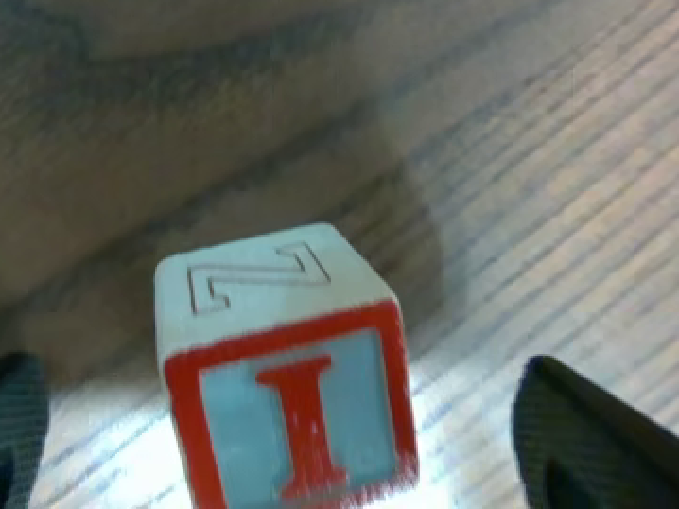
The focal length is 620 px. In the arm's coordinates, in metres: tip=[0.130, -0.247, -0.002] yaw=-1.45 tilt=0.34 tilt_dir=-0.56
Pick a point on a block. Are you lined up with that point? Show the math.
Block: pixel (280, 335)
Spot straight below the gripper: (268, 386)
Offset right in the picture ≈ -0.004 m
Offset up in the picture ≈ 0.019 m
Picture right, in the arm's axes = (cos(yaw), sin(yaw)) = (cos(-1.45), sin(-1.45)) = (0.121, -0.993)
Picture up, in the arm's axes = (-sin(yaw), cos(yaw)) = (0.993, 0.121)
Move = offset right × picture right + offset up × picture up = -0.004 × (0.121, -0.993) + 0.019 × (0.993, 0.121) = (0.018, 0.006) m
Target = tip + move = (0.130, -0.247) + (0.018, 0.006) = (0.148, -0.241) m
Distance to move = √(0.018² + 0.006²) = 0.019 m
Lined up (within 0.02 m)? 0.019 < 0.02, so yes
